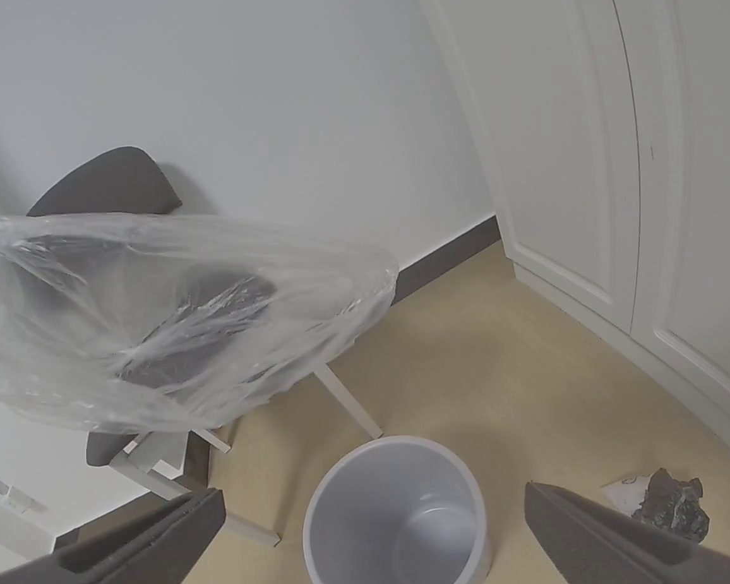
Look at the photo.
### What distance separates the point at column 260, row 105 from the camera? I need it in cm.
70.3 centimeters

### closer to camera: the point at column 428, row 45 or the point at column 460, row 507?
The point at column 460, row 507

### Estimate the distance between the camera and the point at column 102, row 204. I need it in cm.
57.3 centimeters

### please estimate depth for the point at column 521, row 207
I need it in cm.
65.1 centimeters

